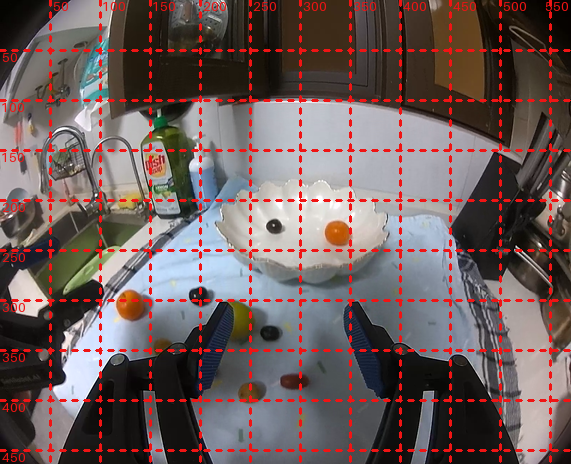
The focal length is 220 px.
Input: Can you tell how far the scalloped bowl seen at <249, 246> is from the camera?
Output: 368mm, roughly.
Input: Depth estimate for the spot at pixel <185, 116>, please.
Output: Approximately 429mm.
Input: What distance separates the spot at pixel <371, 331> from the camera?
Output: Depth: 87mm.
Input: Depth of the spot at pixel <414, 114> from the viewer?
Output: I'd say 352mm.
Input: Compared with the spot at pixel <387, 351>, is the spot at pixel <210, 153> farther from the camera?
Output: yes
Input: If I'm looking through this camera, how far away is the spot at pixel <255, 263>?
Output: It's 279mm away.
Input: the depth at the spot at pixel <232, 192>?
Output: That's 494mm.
